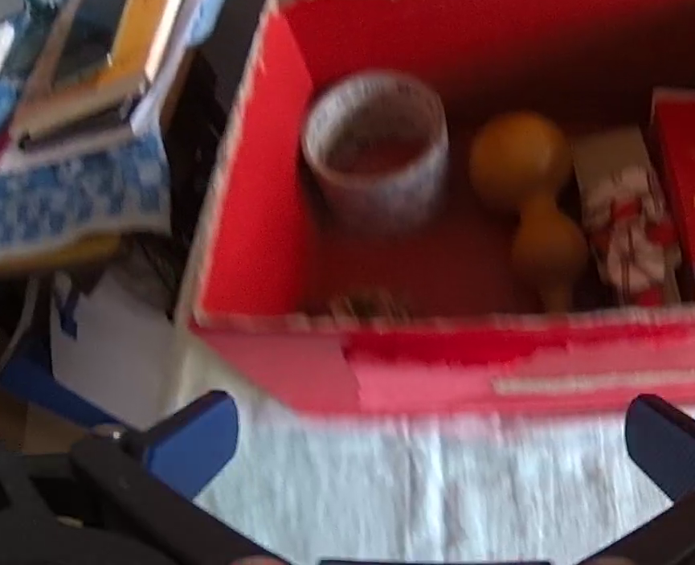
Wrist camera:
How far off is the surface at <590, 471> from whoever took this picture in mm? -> 263 mm.
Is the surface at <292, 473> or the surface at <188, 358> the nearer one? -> The surface at <292, 473>.
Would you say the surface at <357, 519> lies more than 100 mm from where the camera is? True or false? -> True.
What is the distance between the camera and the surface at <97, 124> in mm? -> 471 mm.
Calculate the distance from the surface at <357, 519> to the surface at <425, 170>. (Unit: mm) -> 180 mm.
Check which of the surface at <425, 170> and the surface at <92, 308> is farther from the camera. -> The surface at <92, 308>.
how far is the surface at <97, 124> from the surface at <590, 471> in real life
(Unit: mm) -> 453 mm.
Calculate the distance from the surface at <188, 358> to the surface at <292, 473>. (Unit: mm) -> 98 mm.
